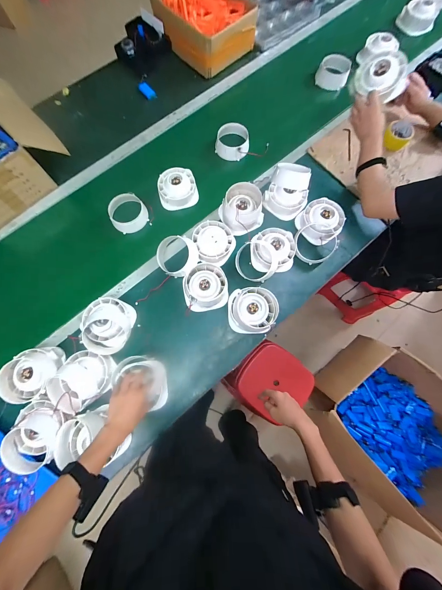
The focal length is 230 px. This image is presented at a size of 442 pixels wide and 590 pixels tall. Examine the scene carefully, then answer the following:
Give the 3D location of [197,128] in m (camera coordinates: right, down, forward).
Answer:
(-0.086, -0.607, 0.834)

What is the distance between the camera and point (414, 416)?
1.13 m

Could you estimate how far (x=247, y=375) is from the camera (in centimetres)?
96.8

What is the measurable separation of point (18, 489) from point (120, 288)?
58.2cm

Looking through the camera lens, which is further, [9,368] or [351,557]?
[9,368]

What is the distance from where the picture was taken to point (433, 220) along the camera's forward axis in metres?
0.81

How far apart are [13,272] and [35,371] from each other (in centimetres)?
48.1

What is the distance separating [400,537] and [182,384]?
4.628 ft

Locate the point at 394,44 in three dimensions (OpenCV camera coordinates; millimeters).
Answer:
(676, -981, 923)

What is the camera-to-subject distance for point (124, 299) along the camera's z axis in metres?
0.72

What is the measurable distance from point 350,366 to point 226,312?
673 millimetres

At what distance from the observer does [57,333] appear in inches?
27.71

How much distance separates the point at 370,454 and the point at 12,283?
1.73 meters

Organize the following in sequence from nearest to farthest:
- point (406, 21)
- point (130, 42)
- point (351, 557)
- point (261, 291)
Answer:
1. point (351, 557)
2. point (261, 291)
3. point (130, 42)
4. point (406, 21)

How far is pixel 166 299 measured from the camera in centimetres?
72.2

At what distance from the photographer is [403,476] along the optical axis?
3.551ft

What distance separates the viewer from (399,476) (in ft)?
3.55

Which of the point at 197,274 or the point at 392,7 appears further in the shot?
the point at 392,7

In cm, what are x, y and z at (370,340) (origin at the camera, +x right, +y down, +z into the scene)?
(67.6, 20.4, 107.2)

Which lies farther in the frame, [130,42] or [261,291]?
[130,42]

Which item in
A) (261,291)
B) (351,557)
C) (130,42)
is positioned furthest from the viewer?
(130,42)

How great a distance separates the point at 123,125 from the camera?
883 millimetres

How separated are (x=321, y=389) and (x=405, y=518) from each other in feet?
1.65
